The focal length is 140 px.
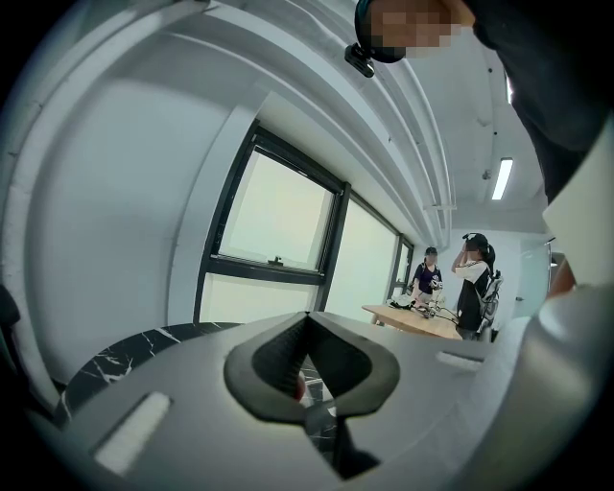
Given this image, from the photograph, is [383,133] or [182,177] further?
[383,133]

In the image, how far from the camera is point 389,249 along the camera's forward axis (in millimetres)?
2053

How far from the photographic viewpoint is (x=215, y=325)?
0.456 meters

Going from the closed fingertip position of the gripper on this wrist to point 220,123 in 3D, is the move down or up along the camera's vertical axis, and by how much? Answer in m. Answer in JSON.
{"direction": "up", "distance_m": 0.518}

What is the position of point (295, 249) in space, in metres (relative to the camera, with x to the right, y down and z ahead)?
(-0.083, 0.050, 1.101)

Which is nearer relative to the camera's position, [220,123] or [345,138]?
[220,123]

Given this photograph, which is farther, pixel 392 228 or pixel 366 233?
pixel 392 228

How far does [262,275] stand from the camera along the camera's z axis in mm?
887

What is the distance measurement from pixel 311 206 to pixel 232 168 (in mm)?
642

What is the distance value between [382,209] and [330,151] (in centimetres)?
102.7

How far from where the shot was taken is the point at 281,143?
861 mm

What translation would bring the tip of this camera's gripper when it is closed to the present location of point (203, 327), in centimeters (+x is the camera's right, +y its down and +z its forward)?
(-38.1, 25.3, 30.6)

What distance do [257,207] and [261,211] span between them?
1.40 inches

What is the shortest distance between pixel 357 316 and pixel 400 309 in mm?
645

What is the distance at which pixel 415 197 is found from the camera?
4.711 feet

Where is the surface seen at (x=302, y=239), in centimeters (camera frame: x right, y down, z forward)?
(-3.2, -3.2, 112.7)

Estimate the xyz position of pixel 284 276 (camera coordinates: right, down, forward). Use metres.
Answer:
(-0.155, 0.232, 0.981)

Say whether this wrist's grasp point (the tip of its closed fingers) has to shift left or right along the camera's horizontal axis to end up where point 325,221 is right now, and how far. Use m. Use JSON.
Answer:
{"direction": "right", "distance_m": 0.154}

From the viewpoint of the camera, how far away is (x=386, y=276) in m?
2.078

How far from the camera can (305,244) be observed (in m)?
1.150

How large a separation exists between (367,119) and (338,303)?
5.250 feet

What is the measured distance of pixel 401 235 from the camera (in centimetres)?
222.1

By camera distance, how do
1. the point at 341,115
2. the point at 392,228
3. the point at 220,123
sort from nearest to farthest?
1. the point at 220,123
2. the point at 341,115
3. the point at 392,228

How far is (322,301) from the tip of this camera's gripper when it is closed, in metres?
1.146

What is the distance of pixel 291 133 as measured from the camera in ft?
2.627

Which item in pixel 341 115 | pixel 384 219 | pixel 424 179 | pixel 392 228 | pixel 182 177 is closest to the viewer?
pixel 182 177

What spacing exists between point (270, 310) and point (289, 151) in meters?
1.143
